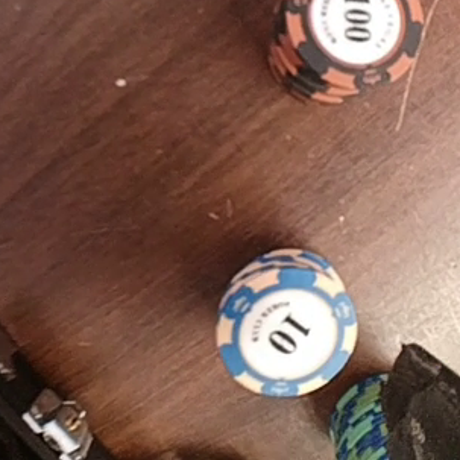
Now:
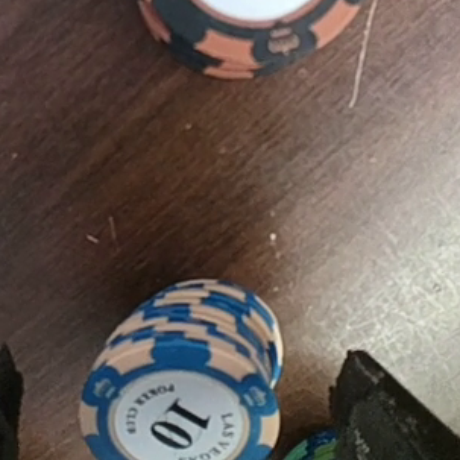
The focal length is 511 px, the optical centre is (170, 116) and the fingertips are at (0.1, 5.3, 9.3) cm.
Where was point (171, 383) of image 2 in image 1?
[288, 299]
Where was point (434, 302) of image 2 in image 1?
[452, 276]
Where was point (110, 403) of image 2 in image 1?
[243, 316]
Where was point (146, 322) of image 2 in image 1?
[265, 264]
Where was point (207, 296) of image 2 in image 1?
[301, 253]
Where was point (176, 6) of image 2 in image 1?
[311, 52]
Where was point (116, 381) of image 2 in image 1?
[250, 298]
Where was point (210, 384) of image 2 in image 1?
[314, 300]
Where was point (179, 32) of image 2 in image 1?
[313, 67]
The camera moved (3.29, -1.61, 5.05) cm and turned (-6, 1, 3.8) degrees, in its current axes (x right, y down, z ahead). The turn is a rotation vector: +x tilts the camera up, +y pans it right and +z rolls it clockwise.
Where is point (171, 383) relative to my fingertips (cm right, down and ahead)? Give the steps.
Match in image 1: (288, 299)
Lens distortion: noticeable, but triangulation still works here
With the camera's turn undone = (288, 299) rotated by (6, -1, -3.8) degrees = (285, 233)
Disparity in y = 233 − 383 = -150 px
Pixels from centre = 233 − 116 = 117 px
Depth = (focal length × move down − pixels from centre × move ahead) / disparity = (511 × (-1.61) − 117 × 5.05) / (-150) = (-822.71 − 590.85) / (-150) = -1413.56 / (-150) = 9.4 cm
Right of the camera ≈ 0.0 cm
Down from the camera ≈ 5.4 cm
From the fingertips = (right, down, depth) − fingertips = (0.0, 5.4, 9.4) − (0.1, 5.3, 9.3) = (-0.1, 0.1, 0.1) cm
Would closing now pinch that exact spot? yes
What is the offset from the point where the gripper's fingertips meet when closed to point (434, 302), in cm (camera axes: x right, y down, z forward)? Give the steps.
Match in image 1: (452, 276)
Lens distortion: noticeable, but triangulation still works here
With the camera's turn undone = (452, 276) rotated by (6, -1, -3.8) degrees = (442, 200)
Disparity in y = 200 − 302 = -102 px
Pixels from centre = 200 − 116 = 84 px
Depth = (focal length × move down − pixels from centre × move ahead) / disparity = (511 × (-1.61) − 84 × 5.05) / (-102) = (-822.71 − 424.2) / (-102) = -1246.91 / (-102) = 12.2 cm
Right of the camera ≈ 7.3 cm
Down from the camera ≈ 5.2 cm
From the fingertips = (right, down, depth) − fingertips = (7.3, 5.2, 12.2) − (0.1, 5.3, 9.3) = (7.2, -0.1, 2.9) cm
Would closing now pinch that exact spot? no
